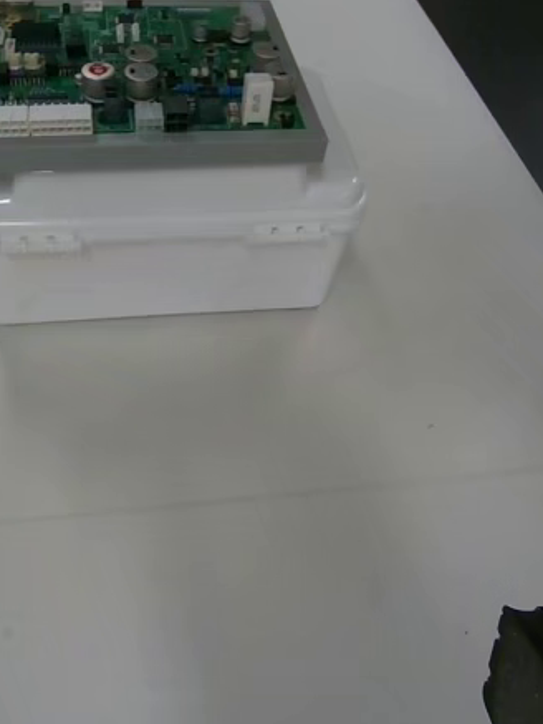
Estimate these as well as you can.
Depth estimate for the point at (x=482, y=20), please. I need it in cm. 232.7
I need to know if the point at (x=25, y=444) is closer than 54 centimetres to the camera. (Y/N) Y
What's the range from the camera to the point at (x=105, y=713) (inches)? 12.1
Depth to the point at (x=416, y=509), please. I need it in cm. 39.6
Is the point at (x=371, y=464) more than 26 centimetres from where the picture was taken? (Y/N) Y
